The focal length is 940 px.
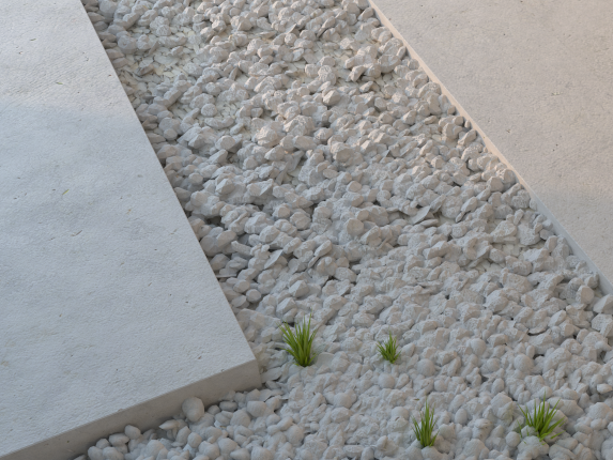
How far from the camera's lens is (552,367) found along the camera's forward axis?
6.67 feet

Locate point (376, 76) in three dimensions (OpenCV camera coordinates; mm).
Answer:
(206, -450, 2830)

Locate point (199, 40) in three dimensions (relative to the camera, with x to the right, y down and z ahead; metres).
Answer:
(-0.33, -0.59, 3.03)

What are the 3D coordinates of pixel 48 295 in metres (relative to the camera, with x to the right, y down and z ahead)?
(-0.59, 0.15, 2.19)

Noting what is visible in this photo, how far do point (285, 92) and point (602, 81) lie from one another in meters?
0.90

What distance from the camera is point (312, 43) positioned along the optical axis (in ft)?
9.77

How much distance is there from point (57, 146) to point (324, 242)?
0.78 m

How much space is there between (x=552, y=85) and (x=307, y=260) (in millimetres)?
921

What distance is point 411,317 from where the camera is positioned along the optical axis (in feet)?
7.10

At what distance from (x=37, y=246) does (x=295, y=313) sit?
64 cm

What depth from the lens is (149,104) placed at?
282 centimetres

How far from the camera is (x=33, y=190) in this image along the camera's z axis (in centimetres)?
244

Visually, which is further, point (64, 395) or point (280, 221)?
point (280, 221)

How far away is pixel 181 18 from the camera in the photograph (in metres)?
3.10

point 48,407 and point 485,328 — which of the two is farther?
point 485,328

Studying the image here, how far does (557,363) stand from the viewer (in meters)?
2.03

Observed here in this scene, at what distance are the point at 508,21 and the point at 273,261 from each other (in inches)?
45.7

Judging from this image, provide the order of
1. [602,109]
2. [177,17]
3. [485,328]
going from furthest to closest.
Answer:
[177,17] → [602,109] → [485,328]

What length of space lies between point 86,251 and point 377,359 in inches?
29.4

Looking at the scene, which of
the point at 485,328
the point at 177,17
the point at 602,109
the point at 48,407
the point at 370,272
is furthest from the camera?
the point at 177,17

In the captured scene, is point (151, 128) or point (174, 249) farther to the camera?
point (151, 128)

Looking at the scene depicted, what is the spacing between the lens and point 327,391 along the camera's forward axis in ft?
6.66

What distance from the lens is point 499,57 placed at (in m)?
2.78
